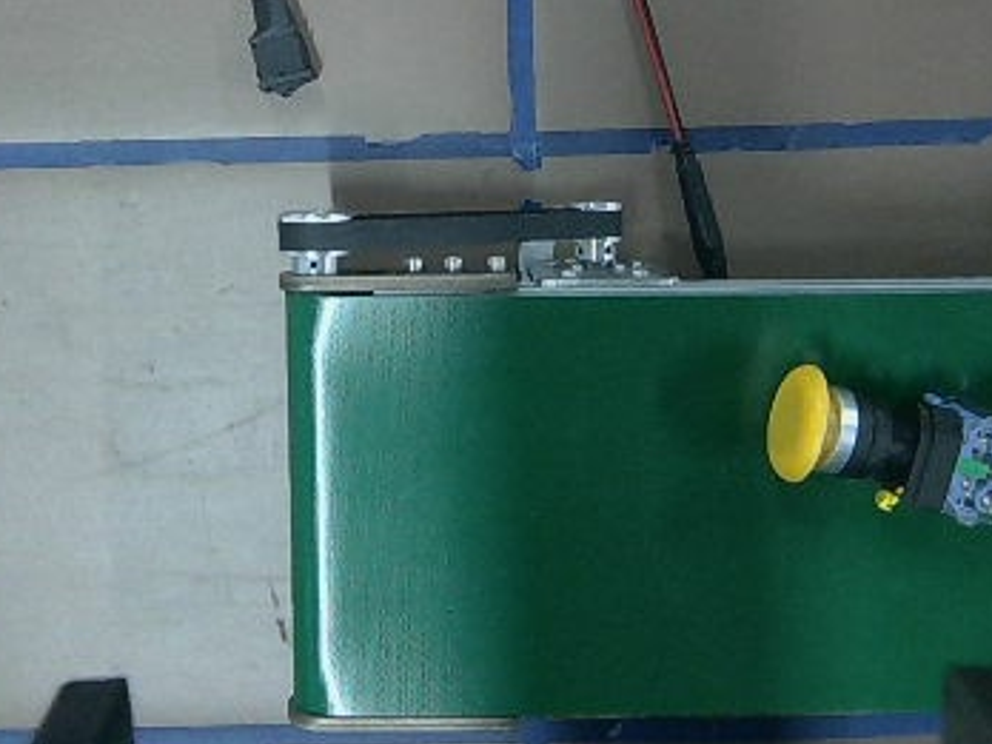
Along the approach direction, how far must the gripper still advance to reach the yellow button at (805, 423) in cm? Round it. approximately 27 cm
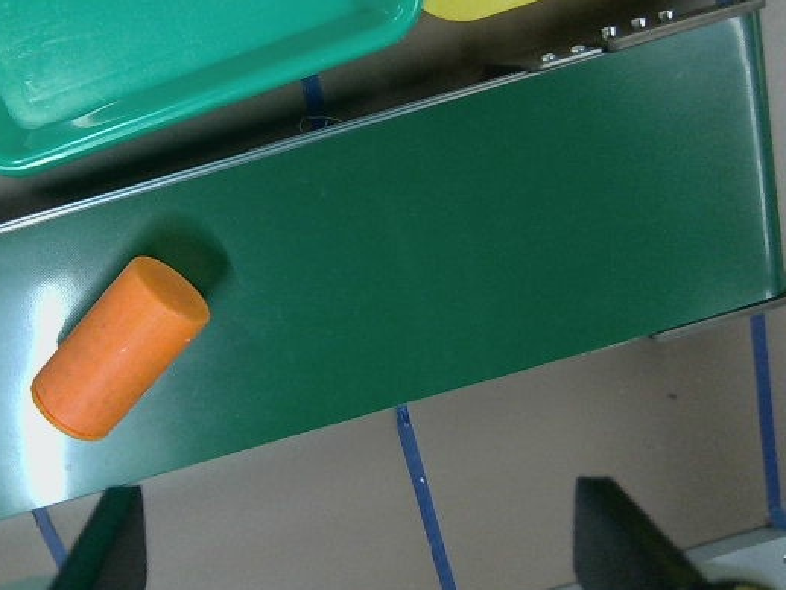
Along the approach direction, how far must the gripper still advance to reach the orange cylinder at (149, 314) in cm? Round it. approximately 16 cm
